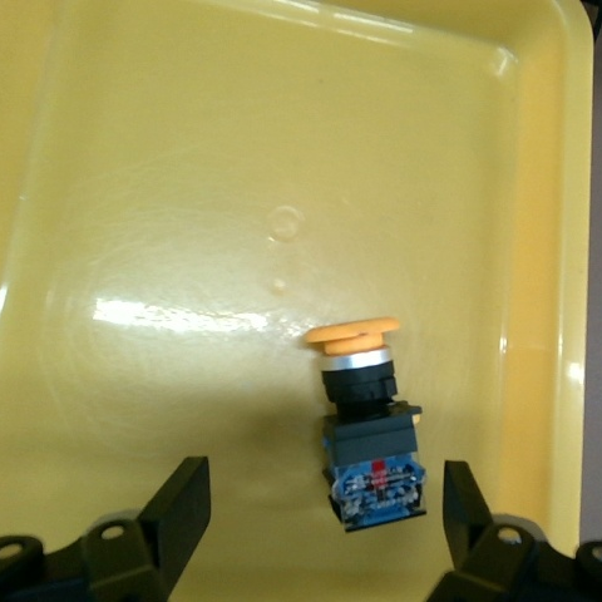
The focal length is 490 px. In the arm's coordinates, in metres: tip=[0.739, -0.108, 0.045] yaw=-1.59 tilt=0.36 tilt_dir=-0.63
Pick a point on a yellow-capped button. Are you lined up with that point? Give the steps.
Yellow-capped button: pixel (366, 433)
Spot straight below the gripper: (313, 460)
Gap right in the picture: about 0.017 m
Gap up in the picture: about 0.013 m
Picture right, in the arm's axes = (cos(yaw), sin(yaw)) = (cos(-1.59), sin(-1.59)) = (-0.019, -1.000)
Picture up, in the arm's axes = (-sin(yaw), cos(yaw)) = (1.000, -0.019)
Move = gap right * picture right + gap up * picture up = 0.017 * (-0.019, -1.000) + 0.013 * (1.000, -0.019) = (0.013, -0.017) m
New position = tip + move = (0.739, -0.108) + (0.013, -0.017) = (0.752, -0.125) m
Length of the move = sqrt(0.013^2 + (-0.017)^2) = 0.021 m
Lined up (within 0.02 m)? 0.021 >= 0.02, so no
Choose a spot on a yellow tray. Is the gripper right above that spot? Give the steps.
Yellow tray: pixel (183, 190)
Spot straight below the gripper: (313, 460)
Gap right in the picture: about -0.058 m
Gap up in the picture: about 0.115 m
Picture right, in the arm's axes = (cos(yaw), sin(yaw)) = (cos(-1.59), sin(-1.59)) = (-0.019, -1.000)
Picture up, in the arm's axes = (-sin(yaw), cos(yaw)) = (1.000, -0.019)
Move = gap right * picture right + gap up * picture up = -0.058 * (-0.019, -1.000) + 0.115 * (1.000, -0.019) = (0.116, 0.056) m
New position = tip + move = (0.739, -0.108) + (0.116, 0.056) = (0.855, -0.052) m
Length of the move = sqrt(0.116^2 + 0.056^2) = 0.129 m
Lined up (within 0.02 m)? 0.129 >= 0.02, so no
